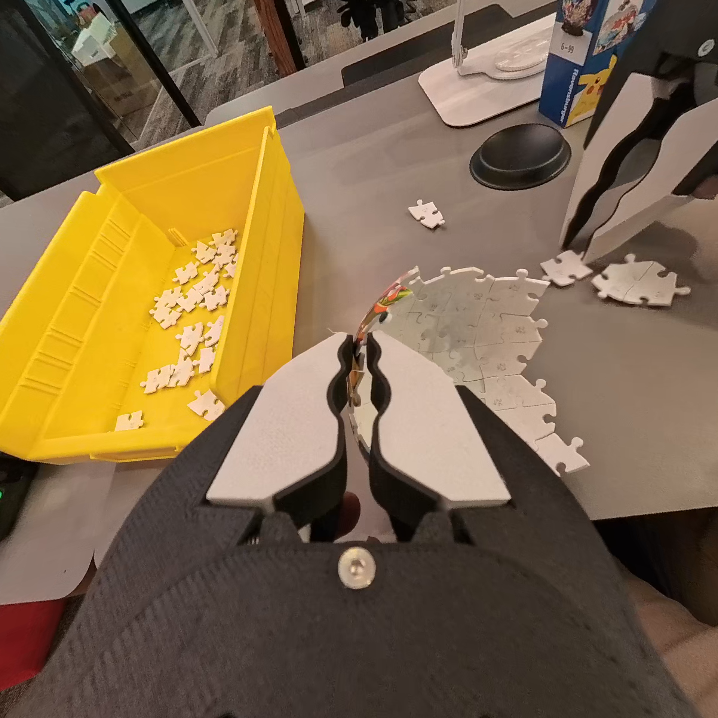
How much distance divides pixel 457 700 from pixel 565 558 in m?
0.031

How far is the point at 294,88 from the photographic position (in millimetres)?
528

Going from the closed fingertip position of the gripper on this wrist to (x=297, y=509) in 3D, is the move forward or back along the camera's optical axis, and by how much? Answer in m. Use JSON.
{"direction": "back", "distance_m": 0.075}

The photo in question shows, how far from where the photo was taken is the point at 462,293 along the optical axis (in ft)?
0.582

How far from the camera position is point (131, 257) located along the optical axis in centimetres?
33.8

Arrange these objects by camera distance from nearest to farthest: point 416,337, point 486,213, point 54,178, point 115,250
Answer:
point 416,337
point 486,213
point 115,250
point 54,178

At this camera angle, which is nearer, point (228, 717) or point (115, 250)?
point (228, 717)

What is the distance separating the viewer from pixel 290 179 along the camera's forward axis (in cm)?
31.6

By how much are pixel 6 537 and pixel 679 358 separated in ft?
1.863

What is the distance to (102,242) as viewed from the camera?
1.021 feet

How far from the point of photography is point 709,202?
0.229 meters

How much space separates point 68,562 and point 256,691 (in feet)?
1.134

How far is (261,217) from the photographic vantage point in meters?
0.230

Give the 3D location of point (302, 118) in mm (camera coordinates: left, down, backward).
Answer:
(88, -375, -470)

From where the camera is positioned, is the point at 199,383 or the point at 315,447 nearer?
the point at 315,447

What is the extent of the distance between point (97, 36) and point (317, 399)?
437.7cm

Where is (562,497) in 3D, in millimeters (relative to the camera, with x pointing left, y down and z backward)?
(-43, 29, -63)

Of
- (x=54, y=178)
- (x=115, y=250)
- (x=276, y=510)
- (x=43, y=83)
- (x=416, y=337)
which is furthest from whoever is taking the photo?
(x=54, y=178)

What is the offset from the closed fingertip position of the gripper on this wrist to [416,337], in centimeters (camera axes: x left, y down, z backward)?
(-3.7, -0.4, -5.5)

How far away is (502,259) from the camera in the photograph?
0.848ft

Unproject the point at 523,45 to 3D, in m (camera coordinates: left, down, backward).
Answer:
(-0.201, -0.382, -0.367)

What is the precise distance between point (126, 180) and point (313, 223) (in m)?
0.204

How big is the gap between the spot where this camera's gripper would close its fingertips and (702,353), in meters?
0.219

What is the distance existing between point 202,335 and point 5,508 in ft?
0.778

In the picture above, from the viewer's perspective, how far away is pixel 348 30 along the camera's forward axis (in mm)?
2361

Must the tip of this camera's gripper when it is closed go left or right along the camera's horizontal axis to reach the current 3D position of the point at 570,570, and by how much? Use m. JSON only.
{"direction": "right", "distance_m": 0.036}

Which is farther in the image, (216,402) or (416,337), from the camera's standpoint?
(216,402)
